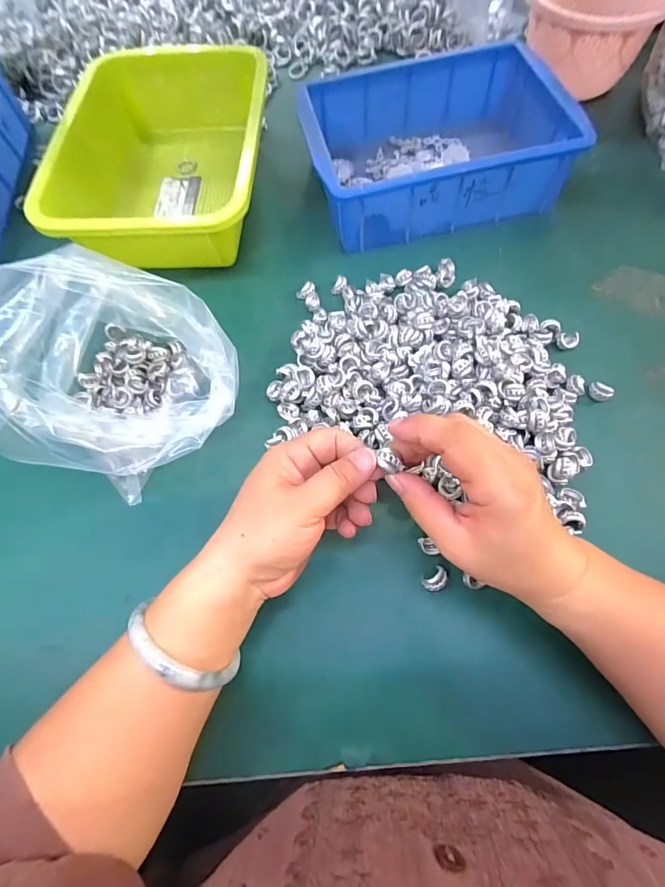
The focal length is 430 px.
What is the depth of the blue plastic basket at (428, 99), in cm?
43.1
